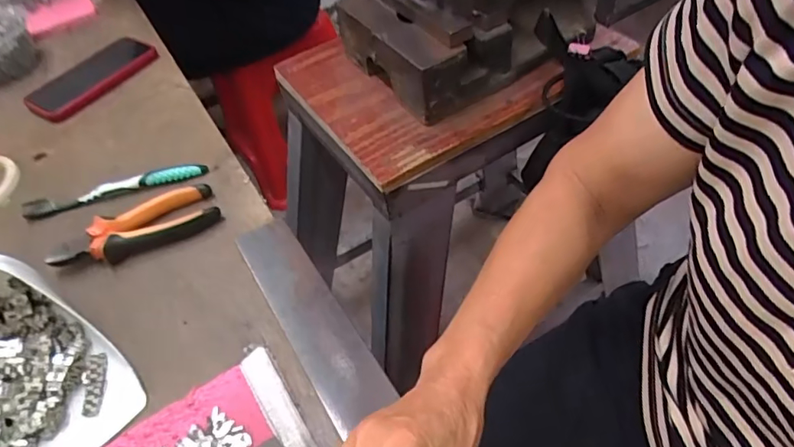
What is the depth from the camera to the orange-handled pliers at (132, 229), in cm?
48.7
